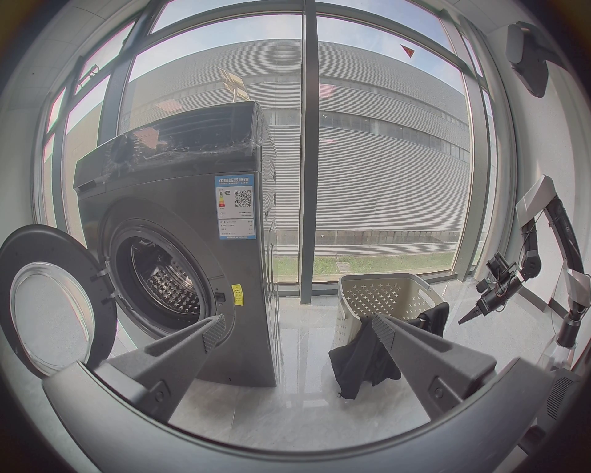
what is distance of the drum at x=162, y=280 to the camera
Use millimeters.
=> 465
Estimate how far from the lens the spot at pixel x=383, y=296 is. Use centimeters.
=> 65.5
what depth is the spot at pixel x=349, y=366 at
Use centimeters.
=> 39.1
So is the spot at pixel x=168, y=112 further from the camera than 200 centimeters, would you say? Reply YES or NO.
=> NO
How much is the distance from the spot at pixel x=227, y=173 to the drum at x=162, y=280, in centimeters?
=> 50.4
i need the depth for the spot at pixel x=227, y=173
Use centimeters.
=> 24.0
